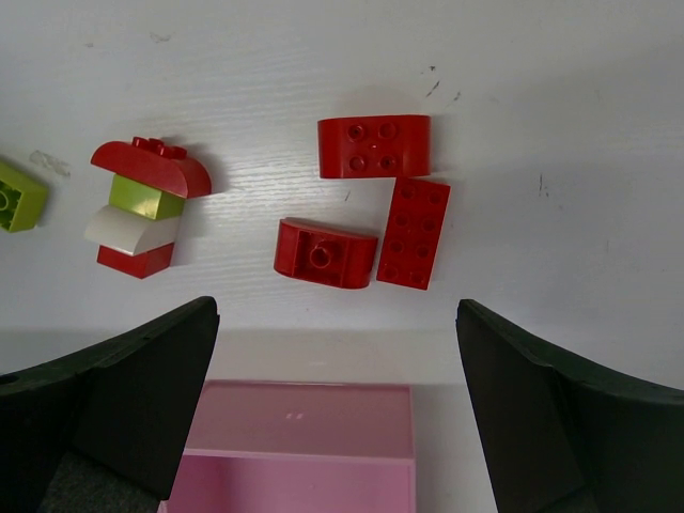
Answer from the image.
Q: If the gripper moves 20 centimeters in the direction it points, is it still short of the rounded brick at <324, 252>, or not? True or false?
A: False
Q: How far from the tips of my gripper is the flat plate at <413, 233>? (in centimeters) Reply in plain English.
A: The gap between the jaw tips and the flat plate at <413, 233> is about 10.7 centimeters.
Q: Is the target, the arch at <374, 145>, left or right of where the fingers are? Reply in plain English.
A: In this image, the arch at <374, 145> sits on the gripper's right.
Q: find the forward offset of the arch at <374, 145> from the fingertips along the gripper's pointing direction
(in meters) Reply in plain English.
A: The axial distance from the jaws to the arch at <374, 145> is 0.100 meters.
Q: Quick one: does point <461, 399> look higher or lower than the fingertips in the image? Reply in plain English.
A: Point <461, 399> is lower in the image.
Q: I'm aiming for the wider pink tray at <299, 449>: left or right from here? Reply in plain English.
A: Relative to my fingers, the wider pink tray at <299, 449> is on my left.
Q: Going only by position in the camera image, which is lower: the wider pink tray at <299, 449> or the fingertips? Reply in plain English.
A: In the camera image, the wider pink tray at <299, 449> appears lower than the fingertips.
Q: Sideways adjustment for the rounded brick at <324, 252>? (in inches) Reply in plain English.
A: In the left-right direction, the rounded brick at <324, 252> is displaced from the claw by 0.4 inches left.
